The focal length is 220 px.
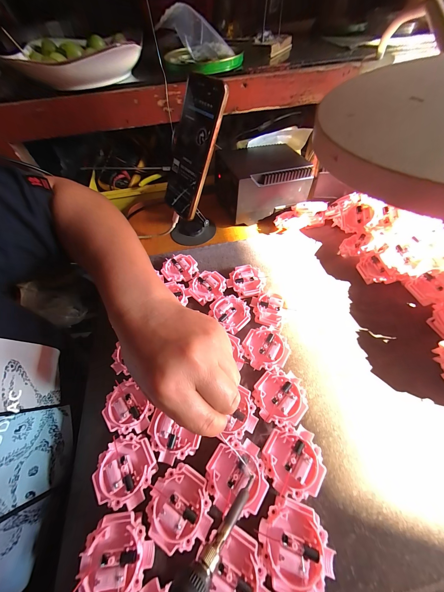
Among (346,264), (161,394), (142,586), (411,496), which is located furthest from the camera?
(346,264)

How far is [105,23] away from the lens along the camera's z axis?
45.7 cm

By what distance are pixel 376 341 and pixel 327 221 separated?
0.226m

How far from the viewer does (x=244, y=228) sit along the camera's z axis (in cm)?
40.6

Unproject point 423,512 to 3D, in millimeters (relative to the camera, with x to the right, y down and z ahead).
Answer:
(170, 183, 186)

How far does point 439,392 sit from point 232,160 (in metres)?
0.452

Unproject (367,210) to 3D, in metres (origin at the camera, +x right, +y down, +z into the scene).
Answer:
(0.224, -0.131, 0.337)

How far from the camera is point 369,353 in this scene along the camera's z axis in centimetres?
26.2

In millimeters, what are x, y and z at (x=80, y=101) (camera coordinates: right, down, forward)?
(-220, -302, 341)

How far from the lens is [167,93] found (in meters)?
0.354

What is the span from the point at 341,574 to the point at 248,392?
14.4 centimetres

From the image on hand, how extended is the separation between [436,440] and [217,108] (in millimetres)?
422

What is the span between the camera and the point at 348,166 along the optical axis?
3.02 inches

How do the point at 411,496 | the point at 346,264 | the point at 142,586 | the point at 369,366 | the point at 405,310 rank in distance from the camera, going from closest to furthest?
the point at 142,586, the point at 411,496, the point at 369,366, the point at 405,310, the point at 346,264

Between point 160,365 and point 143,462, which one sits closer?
point 160,365

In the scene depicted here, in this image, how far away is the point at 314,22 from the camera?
51.5cm

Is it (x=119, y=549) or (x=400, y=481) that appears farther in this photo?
(x=400, y=481)

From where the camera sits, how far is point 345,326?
28.4cm

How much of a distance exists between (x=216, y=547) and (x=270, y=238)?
0.369 m

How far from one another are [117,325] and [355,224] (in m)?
0.367

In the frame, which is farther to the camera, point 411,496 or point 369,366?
point 369,366

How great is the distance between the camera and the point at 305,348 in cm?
26.9

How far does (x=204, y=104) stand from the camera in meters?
0.269
